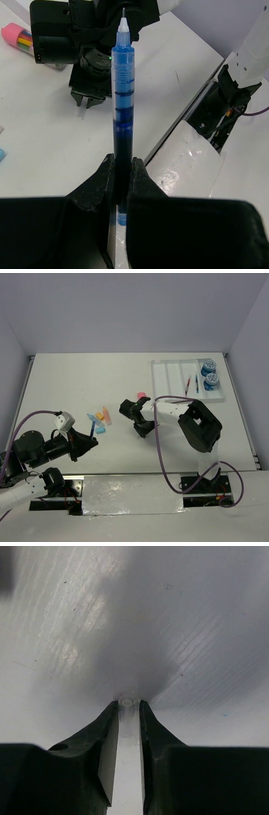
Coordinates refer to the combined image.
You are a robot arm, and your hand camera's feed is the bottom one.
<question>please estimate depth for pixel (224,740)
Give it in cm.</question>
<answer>15.9</answer>
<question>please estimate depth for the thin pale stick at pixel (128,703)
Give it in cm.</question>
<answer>14.5</answer>
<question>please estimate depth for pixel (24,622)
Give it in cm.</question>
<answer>11.9</answer>
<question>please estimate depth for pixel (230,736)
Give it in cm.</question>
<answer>15.6</answer>
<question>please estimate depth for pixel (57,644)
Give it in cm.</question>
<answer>12.5</answer>
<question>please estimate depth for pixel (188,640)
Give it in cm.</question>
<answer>12.0</answer>
